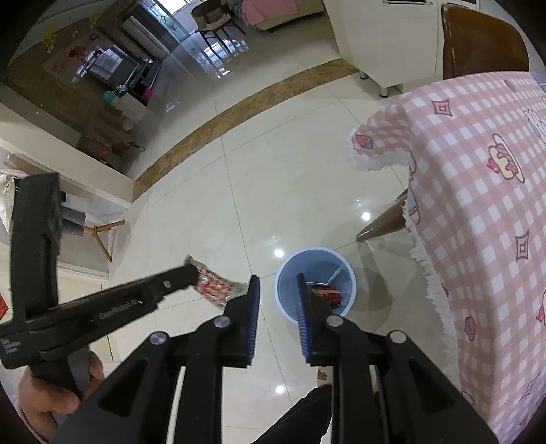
Input: I want to know how far pixel (226, 53) is from the camera.
a: 1.1 meters
b: 0.4 meters
c: 1.9 meters
d: 0.7 meters
Output: c
Input: I want to know how far pixel (227, 56) is from the camera.
a: 1.8 meters
b: 6.2 meters
c: 3.4 meters
Output: a
Input: I want to know how far pixel (107, 248) is from the camera.
a: 1.7 meters
b: 0.5 meters
c: 0.9 meters
Output: a
Input: I want to know how far pixel (127, 160) is from the camera.
a: 0.8 meters
b: 2.0 meters
c: 0.5 meters
d: 1.3 meters
Output: b
